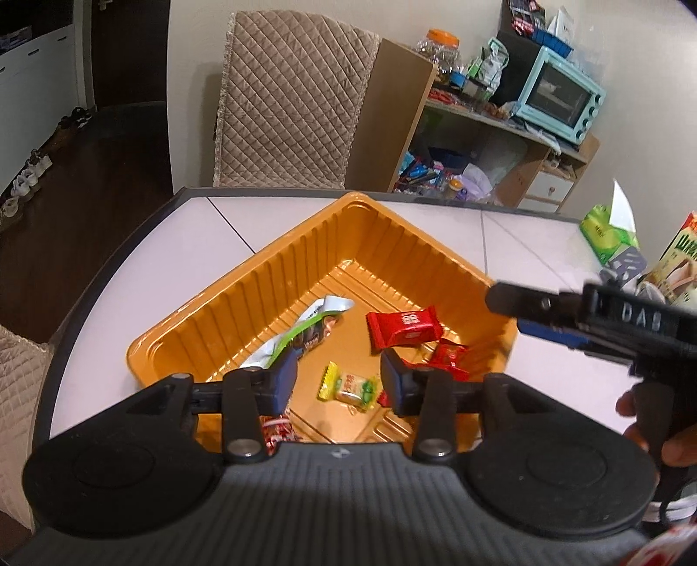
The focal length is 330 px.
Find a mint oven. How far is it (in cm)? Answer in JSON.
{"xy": [562, 96], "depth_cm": 90.5}
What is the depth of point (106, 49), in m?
1.58
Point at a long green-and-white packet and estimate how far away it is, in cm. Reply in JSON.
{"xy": [305, 327], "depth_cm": 25.9}
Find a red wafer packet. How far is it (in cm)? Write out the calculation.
Pixel: (403, 327)
Edges: (368, 334), (440, 322)
Size in pixels = sqrt((440 - 368)^2 + (334 - 322)^2) = 73 px
Real size ≈ 6.9 cm
Distance from the camera = focal length * real size / size in pixels = 330 * 6.9 / 73 = 31.2 cm
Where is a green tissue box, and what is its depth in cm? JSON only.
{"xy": [608, 235], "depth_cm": 52.6}
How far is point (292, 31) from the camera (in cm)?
70.6
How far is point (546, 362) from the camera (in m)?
0.33
